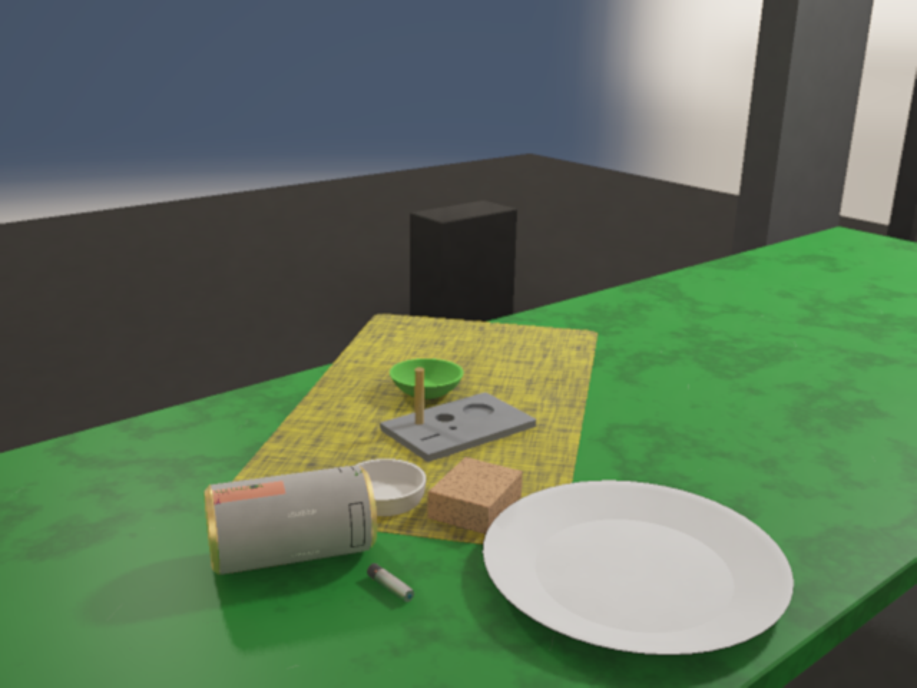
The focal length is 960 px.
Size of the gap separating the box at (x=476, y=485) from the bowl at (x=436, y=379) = 16.4 centimeters
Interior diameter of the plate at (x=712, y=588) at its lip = 22.2 centimeters
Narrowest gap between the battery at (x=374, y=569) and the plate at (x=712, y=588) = 5.6 centimeters
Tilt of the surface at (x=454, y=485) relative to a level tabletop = 0 deg
